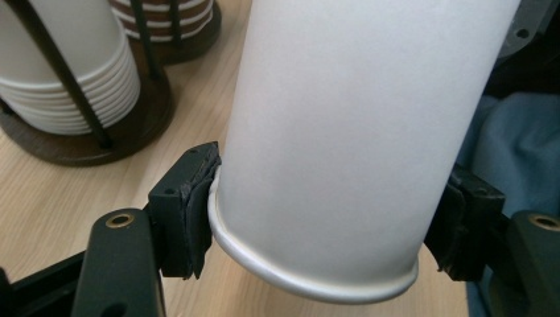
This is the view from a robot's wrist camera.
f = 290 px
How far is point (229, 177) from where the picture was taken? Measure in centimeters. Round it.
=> I'd say 7 centimeters.
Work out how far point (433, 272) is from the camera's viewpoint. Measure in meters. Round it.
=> 0.20 meters or so.
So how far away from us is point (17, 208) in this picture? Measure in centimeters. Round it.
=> It's 17 centimeters away.
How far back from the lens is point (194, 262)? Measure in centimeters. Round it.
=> Depth: 8 centimeters.
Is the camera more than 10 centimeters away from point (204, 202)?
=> no
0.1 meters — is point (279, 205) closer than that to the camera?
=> yes
